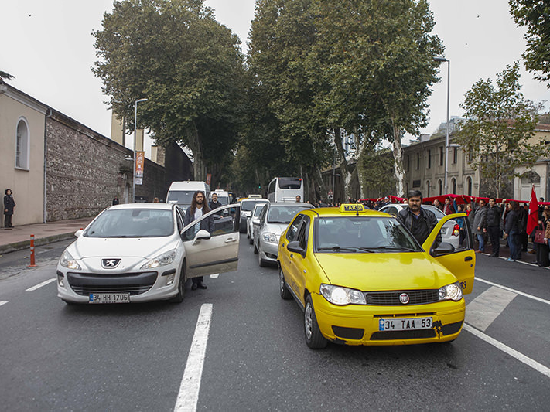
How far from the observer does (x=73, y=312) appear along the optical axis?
5.89m

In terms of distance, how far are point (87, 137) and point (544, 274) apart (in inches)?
1066

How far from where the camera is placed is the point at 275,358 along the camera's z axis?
14.1 feet

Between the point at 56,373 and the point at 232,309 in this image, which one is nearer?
the point at 56,373

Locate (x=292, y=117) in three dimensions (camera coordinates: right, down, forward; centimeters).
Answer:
(127, -664, 3356)

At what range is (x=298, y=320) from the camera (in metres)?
5.67

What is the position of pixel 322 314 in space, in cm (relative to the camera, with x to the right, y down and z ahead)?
(45, 103, 424)

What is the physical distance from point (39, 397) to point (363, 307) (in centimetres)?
271

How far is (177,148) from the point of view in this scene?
63.1 meters

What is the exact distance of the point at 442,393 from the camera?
3564mm

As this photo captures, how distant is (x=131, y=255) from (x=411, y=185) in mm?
43994

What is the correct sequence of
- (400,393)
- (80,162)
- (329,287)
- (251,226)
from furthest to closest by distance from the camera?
1. (80,162)
2. (251,226)
3. (329,287)
4. (400,393)

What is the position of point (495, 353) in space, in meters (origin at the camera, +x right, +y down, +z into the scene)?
(2.22, 1.49, 4.51)

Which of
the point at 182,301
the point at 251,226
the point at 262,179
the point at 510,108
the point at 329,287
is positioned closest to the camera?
the point at 329,287

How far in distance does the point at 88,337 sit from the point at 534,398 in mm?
4274

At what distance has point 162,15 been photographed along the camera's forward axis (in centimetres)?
3224

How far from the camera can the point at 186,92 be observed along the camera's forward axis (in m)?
32.2

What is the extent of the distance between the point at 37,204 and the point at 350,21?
773 inches

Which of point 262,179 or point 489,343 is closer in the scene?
point 489,343

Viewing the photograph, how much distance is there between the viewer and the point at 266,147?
40.4m

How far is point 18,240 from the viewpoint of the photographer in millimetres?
14081

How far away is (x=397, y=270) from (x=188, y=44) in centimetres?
3239

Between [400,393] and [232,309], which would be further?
[232,309]
